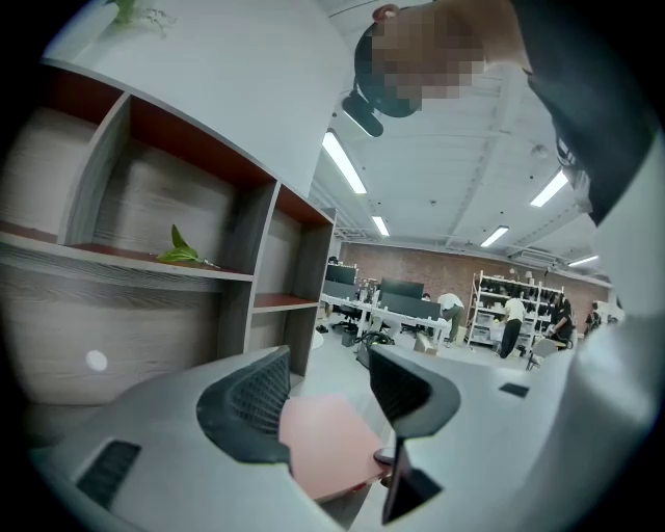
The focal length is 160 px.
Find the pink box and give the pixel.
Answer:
(327, 448)

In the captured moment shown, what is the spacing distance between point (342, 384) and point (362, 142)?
2.947 metres

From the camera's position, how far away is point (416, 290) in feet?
6.696

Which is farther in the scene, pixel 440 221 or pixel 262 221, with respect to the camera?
pixel 440 221

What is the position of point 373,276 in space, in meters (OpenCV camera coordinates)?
(1.410, 0.253, 4.979)

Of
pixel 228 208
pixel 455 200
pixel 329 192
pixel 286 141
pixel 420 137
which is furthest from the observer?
pixel 329 192

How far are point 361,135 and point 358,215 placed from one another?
2.495 meters

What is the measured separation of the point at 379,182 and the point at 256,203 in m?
2.847

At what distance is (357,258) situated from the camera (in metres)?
5.372

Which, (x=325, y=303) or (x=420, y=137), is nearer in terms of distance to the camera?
(x=420, y=137)

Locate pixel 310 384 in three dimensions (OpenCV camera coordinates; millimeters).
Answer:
(-67, 389, 453)

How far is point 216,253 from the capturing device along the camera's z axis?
1.072 feet

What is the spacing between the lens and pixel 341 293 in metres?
2.520

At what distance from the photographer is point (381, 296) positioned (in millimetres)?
2194

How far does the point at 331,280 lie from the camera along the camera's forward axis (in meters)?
2.707

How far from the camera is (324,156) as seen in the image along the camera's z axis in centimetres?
214.4

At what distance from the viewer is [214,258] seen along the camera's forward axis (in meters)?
0.324

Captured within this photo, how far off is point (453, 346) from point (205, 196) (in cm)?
457.5
